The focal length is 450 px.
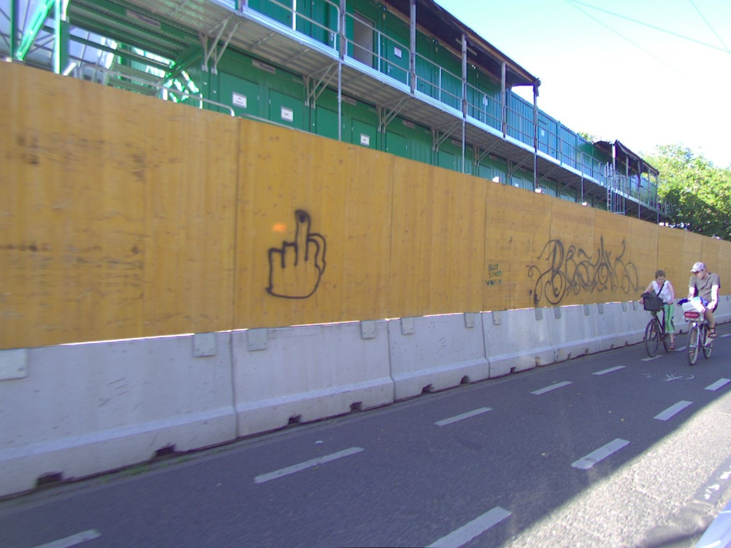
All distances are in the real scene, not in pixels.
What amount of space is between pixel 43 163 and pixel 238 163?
1.53 m

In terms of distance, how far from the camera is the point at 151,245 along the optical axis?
13.3 ft

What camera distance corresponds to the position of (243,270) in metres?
4.60

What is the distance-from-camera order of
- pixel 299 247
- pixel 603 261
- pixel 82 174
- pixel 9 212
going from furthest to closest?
pixel 603 261 > pixel 299 247 > pixel 82 174 > pixel 9 212

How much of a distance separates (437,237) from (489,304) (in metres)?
1.55

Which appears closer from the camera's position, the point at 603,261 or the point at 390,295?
the point at 390,295

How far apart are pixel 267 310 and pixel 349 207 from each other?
150 cm

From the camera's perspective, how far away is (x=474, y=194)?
677 centimetres

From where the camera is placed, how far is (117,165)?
386 cm

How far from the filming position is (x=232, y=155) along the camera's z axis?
4456 mm

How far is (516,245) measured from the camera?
7531 millimetres

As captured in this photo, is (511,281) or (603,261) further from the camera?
(603,261)

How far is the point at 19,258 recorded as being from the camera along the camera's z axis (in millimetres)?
3486

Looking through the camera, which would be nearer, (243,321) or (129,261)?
(129,261)

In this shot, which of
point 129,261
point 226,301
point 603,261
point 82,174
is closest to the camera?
point 82,174

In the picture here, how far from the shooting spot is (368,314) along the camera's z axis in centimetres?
555

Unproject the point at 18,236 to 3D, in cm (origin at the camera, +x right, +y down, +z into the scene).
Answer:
(-257, -27, 349)

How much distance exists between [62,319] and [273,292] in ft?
5.89

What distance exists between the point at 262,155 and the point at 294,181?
43 cm

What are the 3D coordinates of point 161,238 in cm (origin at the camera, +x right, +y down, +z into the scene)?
(-181, -31, 411)

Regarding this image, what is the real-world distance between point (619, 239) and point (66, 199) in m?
10.5

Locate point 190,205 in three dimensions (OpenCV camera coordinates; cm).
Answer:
(-160, -61, 425)

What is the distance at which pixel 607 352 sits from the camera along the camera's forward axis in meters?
9.24
